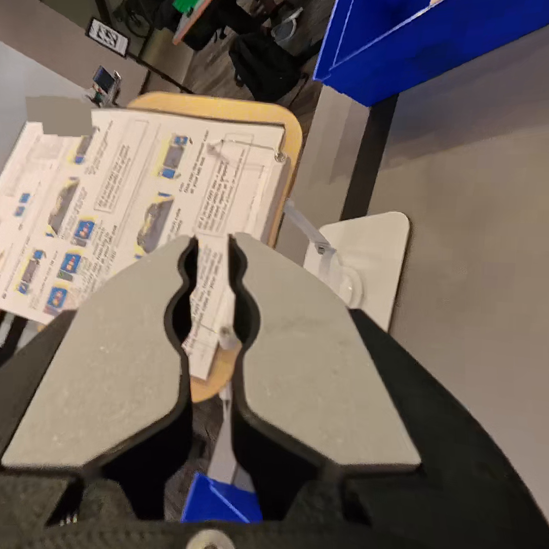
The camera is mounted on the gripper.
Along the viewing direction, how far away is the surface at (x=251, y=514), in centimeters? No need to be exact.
approximately 41 centimeters
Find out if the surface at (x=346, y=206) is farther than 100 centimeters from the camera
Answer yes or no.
no
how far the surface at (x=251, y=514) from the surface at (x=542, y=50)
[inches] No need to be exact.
approximately 22 inches
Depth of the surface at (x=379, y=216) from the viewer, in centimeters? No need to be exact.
approximately 54 centimeters
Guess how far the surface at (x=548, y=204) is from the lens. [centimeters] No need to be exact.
approximately 40 centimeters
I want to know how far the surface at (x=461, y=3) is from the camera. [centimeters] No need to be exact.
approximately 45 centimeters
